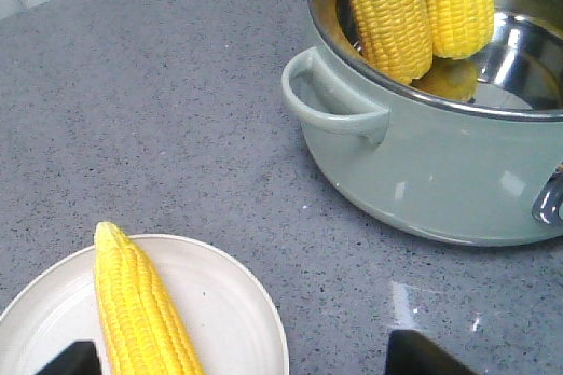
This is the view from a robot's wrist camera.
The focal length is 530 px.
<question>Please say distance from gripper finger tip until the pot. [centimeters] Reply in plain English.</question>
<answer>I'd put it at 22.8 centimeters.</answer>
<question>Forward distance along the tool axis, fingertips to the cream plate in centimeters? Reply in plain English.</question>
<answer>21.4 centimeters or so.</answer>
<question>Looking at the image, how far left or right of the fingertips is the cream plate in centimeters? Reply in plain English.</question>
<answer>Should be 0.7 centimeters left.</answer>
